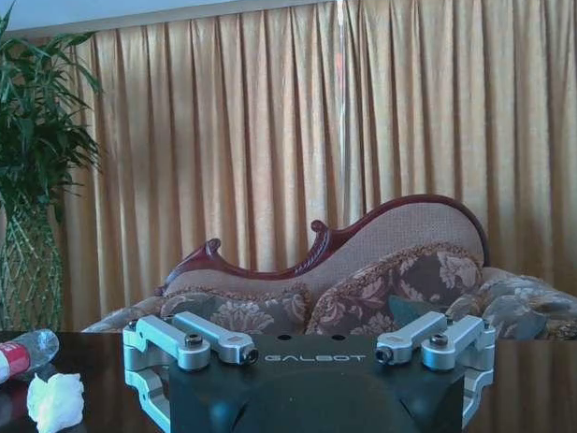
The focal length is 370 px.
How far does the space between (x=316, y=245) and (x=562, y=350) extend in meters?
1.33

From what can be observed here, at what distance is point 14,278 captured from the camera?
1.88 metres

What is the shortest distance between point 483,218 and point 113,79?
2.67 meters

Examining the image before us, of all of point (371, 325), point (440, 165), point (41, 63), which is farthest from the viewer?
point (440, 165)

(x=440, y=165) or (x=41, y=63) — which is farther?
(x=440, y=165)

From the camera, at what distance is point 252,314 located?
1.65 metres

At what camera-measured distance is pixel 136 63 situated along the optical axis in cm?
255.8

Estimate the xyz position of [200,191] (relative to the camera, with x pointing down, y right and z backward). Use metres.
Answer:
(-0.176, -0.614, -2.551)

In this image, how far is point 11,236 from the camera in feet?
6.33

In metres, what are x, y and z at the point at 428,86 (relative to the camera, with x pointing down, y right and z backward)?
(-0.827, 0.890, -2.327)

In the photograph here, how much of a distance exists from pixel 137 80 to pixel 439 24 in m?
2.04

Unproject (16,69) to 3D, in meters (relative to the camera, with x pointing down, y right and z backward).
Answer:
(-0.793, -1.468, -1.945)

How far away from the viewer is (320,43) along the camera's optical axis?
93.19 inches

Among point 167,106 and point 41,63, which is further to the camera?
point 167,106

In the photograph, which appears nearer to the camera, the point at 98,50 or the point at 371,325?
the point at 371,325

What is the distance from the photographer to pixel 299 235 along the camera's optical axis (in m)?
2.45

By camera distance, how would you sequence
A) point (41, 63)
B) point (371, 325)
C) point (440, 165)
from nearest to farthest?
point (371, 325) < point (41, 63) < point (440, 165)

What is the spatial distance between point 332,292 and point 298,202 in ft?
3.09

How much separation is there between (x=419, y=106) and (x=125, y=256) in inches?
88.57

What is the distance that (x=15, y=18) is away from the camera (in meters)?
2.27

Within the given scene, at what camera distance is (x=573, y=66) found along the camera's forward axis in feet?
7.24

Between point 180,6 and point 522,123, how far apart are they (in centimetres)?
224.0

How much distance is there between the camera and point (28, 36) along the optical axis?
2.52 meters
